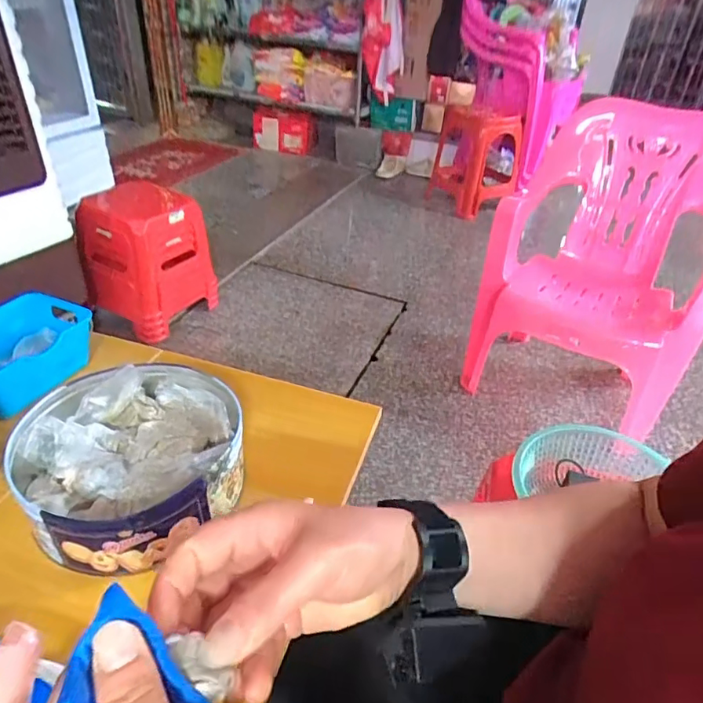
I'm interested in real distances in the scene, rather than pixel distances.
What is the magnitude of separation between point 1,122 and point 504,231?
1045 mm

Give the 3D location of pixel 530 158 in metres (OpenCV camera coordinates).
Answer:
(0.803, -0.866, 2.335)

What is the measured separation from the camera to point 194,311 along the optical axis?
151.0 cm

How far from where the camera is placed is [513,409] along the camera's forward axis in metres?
1.293

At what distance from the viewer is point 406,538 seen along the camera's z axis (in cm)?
29.5

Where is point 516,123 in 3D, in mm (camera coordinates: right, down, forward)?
(668, -922, 2110)

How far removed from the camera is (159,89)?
2.521 m

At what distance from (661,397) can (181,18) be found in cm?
240.8

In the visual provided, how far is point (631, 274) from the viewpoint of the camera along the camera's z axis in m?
1.256

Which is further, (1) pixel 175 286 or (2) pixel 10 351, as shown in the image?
(1) pixel 175 286

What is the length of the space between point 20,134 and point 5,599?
0.948 m

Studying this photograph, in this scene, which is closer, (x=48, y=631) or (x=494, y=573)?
(x=494, y=573)

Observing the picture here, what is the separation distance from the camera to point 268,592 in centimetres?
24.8

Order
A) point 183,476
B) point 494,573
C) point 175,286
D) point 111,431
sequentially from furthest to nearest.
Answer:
point 175,286 → point 111,431 → point 183,476 → point 494,573

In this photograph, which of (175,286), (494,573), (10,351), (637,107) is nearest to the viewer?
(494,573)

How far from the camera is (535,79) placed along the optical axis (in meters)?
2.100

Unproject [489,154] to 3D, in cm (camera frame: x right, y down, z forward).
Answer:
(57.2, -81.2, 215.3)

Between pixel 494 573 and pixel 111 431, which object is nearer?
pixel 494 573

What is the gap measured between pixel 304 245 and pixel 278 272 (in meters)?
0.219

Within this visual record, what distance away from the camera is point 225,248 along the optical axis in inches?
68.64

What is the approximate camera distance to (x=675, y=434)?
1242mm

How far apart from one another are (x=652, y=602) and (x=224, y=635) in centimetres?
20.8

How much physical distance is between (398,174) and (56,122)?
1.371 m
